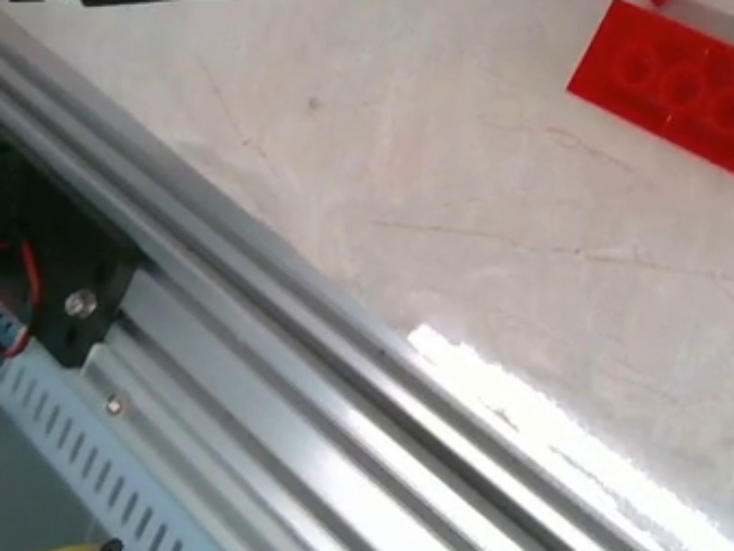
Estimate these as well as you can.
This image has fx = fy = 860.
Q1. Any idea how far the spot at pixel (179, 463) is from the aluminium rail @ (389, 458)? Measure in mm. Roughly is fine.
A1. 108

Q2. is the spot at pixel (109, 57) more distant from the lens than the aluminium rail @ (389, 458)
A2. yep

Q3. What's the depth of the spot at pixel (474, 484) in this frame? Measure in mm. Roughly is fine.
A3. 297

Q4. Which is nearer to us in this shot, the spot at pixel (687, 374) or the spot at pixel (346, 489)?
A4. spot at pixel (687, 374)

Q5. Camera-to-spot at pixel (179, 463) range? Measure in mm. Roughly is fine.
A5. 375

Q6. Depth estimate for the spot at pixel (639, 343), please. Measure in mm. Roughly is fine.
A6. 265

